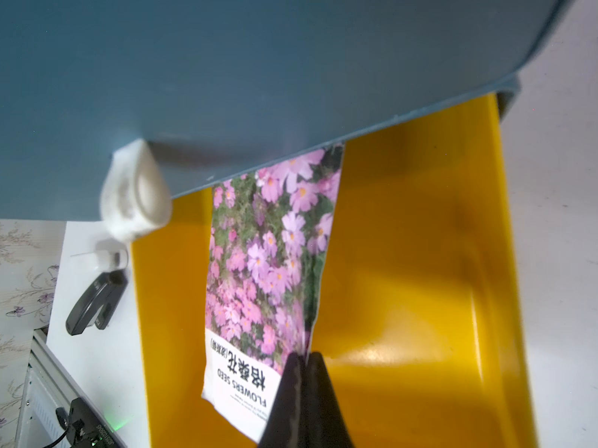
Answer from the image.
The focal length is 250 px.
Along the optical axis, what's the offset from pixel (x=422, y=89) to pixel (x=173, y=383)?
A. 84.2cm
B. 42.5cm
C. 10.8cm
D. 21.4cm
C. 10.8cm
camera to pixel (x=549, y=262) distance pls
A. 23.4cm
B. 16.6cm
B. 16.6cm
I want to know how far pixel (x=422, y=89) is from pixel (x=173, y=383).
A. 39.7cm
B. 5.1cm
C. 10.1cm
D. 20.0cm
D. 20.0cm
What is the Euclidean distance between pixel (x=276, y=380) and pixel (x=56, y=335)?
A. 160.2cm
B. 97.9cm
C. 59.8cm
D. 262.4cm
C. 59.8cm
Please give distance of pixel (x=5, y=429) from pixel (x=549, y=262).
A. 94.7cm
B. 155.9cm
A. 94.7cm
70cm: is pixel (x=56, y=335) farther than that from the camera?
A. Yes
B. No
B. No
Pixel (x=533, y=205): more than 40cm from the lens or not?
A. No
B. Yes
A. No
